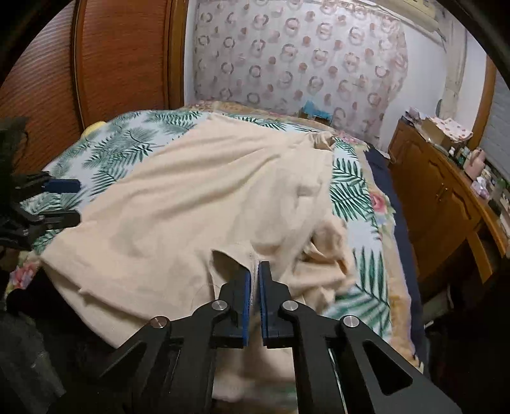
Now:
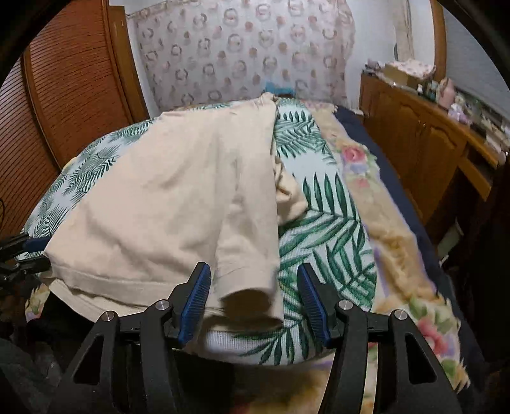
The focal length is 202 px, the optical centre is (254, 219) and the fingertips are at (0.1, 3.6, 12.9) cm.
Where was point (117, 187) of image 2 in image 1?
[148, 188]
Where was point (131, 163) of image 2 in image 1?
[171, 163]
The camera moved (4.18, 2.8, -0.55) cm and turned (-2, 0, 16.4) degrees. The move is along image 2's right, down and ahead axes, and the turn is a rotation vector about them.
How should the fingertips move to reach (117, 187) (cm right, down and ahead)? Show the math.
Match in image 1: (148, 188)
Lens distortion: too large to triangulate
Estimated depth ~ 16.9 cm
Right of the camera ~ -14.1 cm
Down from the camera ~ -3.2 cm
Offset = (right, down, depth) - fingertips = (-14.1, -3.2, 16.9) - (0.1, 3.6, 12.9) = (-14.2, -6.8, 4.0) cm
Between the fingers? no
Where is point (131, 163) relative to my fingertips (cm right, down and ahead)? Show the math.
Match in image 1: (171, 163)
Lens distortion: too large to triangulate
Estimated depth ~ 19.7 cm
Right of the camera ~ -14.5 cm
Down from the camera ~ -6.6 cm
Offset = (right, down, depth) - fingertips = (-14.5, -6.6, 19.7) - (0.1, 3.6, 12.9) = (-14.6, -10.2, 6.8) cm
Between the fingers? no
